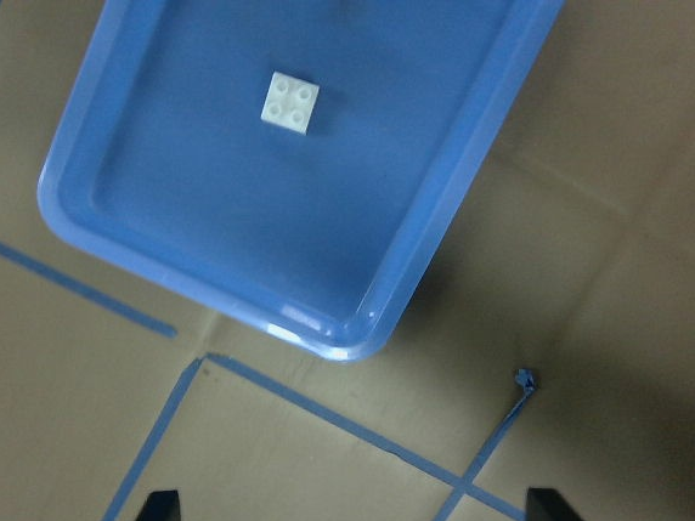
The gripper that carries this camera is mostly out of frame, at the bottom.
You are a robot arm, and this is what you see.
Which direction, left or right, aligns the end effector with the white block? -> Left
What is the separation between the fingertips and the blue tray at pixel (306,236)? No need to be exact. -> 28 cm
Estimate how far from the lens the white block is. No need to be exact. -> 38 cm
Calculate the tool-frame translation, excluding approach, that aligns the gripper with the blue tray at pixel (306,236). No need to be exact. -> Left by 2 cm, up by 7 cm
